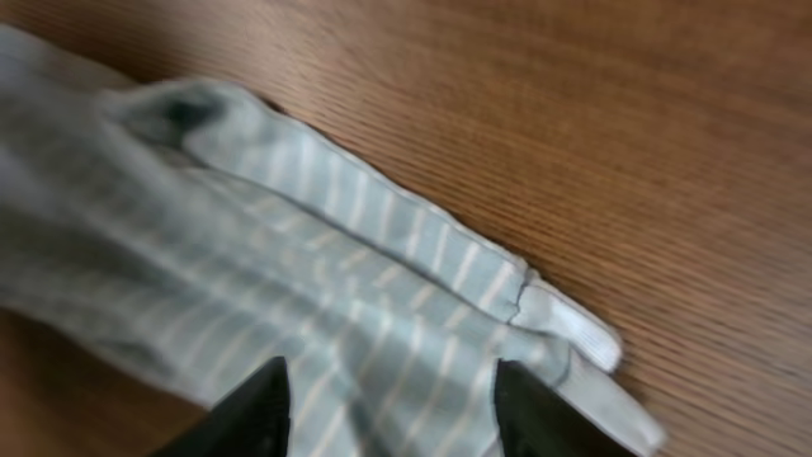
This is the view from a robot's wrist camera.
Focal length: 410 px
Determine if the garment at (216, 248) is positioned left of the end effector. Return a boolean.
True
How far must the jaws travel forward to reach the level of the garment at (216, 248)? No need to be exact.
That'd be 3 cm.
